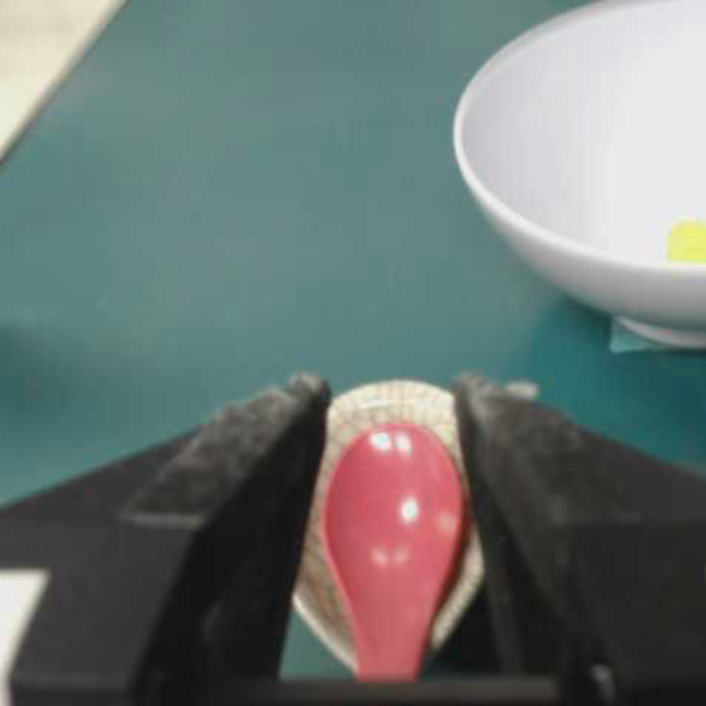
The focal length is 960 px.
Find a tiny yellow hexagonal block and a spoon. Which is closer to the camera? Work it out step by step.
Tiny yellow hexagonal block: at (693, 236), depth ≈ 30.0 cm
Spoon: at (394, 491), depth ≈ 27.1 cm
Compare the depths: 27.1 < 30.0
Closer to the camera: spoon
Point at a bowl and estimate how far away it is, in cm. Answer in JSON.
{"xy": [675, 155], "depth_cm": 35.7}
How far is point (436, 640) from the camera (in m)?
0.23
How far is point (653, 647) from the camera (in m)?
0.07
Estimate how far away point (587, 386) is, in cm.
31.3
